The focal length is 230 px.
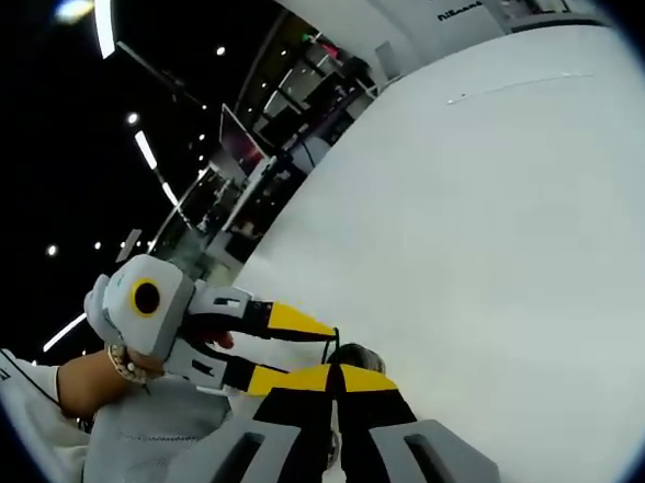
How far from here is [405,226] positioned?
21.6cm

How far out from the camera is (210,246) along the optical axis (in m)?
3.629

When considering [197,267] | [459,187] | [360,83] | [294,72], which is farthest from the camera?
[197,267]

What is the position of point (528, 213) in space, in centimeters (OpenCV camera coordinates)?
(14.5, -2.2, 11.6)

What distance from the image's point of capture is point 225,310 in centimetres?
16.1

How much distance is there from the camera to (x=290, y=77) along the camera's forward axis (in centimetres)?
309.0

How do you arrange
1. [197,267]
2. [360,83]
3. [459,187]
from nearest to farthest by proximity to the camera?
[459,187] → [360,83] → [197,267]

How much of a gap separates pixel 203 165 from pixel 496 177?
5558 millimetres

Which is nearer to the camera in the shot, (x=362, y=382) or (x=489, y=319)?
(x=362, y=382)

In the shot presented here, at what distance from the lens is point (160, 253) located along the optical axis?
4.501 metres

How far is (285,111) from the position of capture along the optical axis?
246.5 cm

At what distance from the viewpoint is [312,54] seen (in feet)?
8.382

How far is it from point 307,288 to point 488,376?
0.221 meters

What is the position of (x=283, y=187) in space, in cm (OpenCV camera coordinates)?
(-50.4, -69.2, 291.1)

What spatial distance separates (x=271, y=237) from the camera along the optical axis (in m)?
0.562

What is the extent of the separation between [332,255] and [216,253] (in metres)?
3.889

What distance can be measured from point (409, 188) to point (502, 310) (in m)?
0.182

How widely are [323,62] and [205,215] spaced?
2858 mm

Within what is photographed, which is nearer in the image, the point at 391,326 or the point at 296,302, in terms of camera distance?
the point at 391,326

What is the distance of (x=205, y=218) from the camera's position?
10.918ft

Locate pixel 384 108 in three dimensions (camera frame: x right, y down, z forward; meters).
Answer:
(0.185, -0.413, 0.615)

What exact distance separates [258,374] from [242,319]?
0.044 metres

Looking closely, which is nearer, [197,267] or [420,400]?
[420,400]
